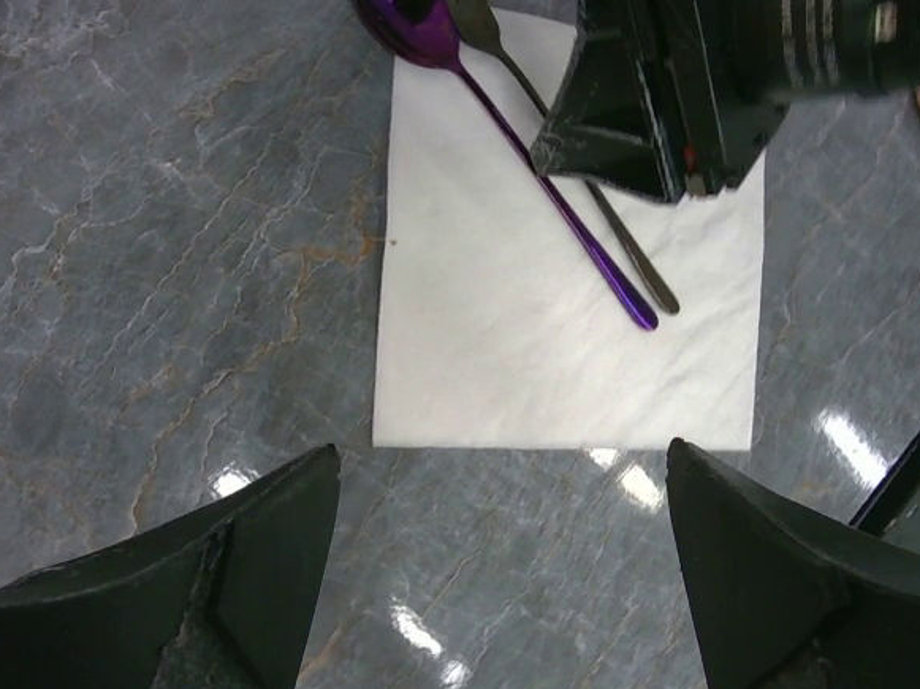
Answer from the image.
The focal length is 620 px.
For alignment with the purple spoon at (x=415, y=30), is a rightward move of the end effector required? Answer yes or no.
no
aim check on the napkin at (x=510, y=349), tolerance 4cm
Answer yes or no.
no
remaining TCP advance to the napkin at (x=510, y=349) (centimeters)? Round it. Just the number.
12
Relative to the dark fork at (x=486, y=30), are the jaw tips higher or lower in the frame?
lower
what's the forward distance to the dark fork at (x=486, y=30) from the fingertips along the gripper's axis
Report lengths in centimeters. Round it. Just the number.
23
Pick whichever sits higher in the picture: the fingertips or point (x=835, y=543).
the fingertips
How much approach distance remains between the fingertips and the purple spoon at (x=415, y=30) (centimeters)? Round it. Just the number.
20
